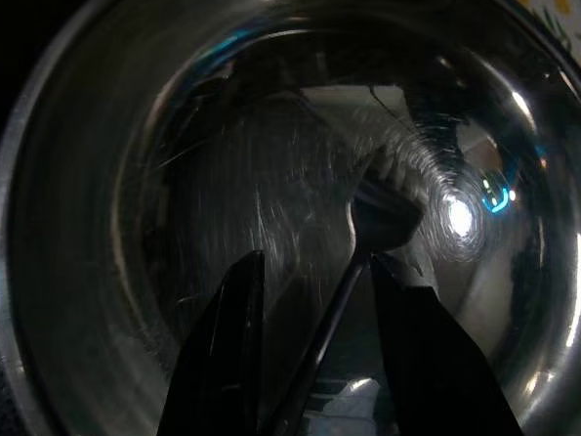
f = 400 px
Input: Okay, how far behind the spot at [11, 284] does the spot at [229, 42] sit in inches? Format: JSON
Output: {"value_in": 1.4}
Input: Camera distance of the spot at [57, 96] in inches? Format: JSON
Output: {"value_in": 3.4}
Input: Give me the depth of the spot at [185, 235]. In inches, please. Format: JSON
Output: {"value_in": 4.6}
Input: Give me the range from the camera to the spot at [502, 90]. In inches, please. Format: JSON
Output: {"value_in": 5.0}
